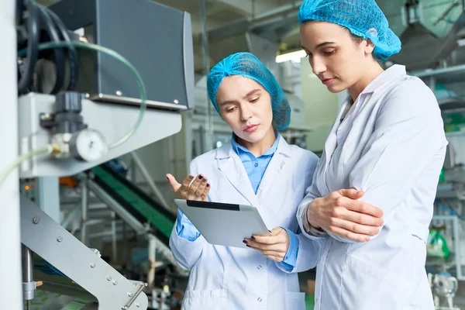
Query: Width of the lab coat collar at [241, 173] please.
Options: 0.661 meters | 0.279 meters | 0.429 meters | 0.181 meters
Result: 0.181 meters
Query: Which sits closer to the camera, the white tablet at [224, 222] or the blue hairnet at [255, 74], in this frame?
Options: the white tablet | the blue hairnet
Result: the white tablet
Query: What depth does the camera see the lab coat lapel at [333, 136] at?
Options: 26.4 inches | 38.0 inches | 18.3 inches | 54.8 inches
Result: 54.8 inches
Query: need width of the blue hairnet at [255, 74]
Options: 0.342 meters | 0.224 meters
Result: 0.224 meters
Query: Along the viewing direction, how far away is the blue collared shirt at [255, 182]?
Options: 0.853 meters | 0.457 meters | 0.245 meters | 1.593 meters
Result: 1.593 meters
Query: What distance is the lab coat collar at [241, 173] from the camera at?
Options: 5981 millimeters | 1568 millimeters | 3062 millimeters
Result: 1568 millimeters
